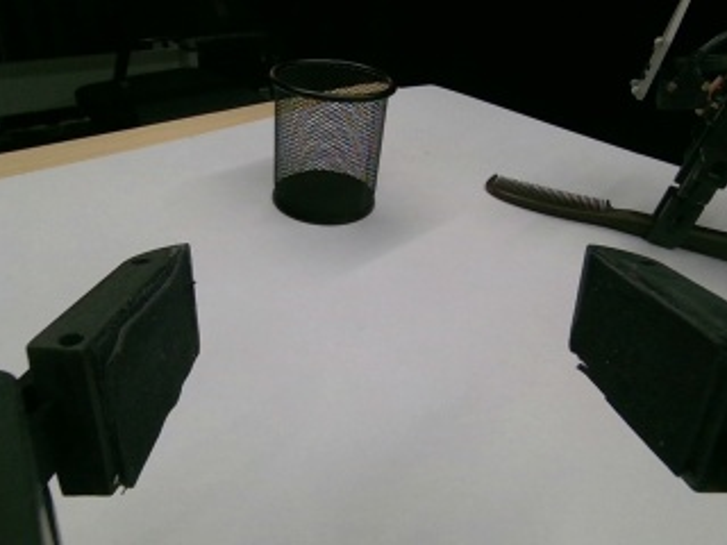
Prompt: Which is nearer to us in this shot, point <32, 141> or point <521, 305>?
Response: point <521, 305>

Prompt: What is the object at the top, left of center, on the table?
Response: A black mesh pencil cup

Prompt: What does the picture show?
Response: A black mesh cup stands on a white tabletop while a dark comb is held by another gripper at the right, with two black gripper fingers in the foreground.

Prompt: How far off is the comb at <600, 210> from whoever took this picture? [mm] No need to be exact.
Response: 416

